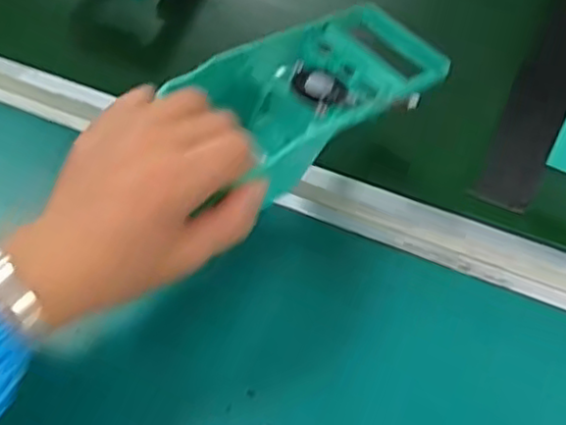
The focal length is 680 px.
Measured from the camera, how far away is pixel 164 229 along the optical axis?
0.315 m

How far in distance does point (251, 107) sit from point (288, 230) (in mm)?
79

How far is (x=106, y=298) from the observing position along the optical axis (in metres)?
0.318

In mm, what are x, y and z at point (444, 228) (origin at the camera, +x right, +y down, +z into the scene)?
(101, 8, 431)

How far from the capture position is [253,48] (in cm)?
40.2

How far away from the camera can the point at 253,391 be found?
383 mm

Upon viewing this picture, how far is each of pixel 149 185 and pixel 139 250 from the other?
30 mm

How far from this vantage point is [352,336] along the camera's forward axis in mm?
395

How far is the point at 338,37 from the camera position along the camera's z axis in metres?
0.425

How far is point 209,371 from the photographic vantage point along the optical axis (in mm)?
388

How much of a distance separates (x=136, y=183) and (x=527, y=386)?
9.15 inches

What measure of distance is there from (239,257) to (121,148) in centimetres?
12.5

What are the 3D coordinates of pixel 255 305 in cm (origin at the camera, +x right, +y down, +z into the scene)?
(-1.6, 5.2, 40.8)

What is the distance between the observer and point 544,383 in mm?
379

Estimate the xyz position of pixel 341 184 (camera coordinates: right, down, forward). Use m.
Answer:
(0.038, -0.020, 0.443)

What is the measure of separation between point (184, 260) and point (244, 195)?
1.67 inches

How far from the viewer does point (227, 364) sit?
39.0 cm

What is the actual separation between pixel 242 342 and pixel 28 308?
12.2 centimetres
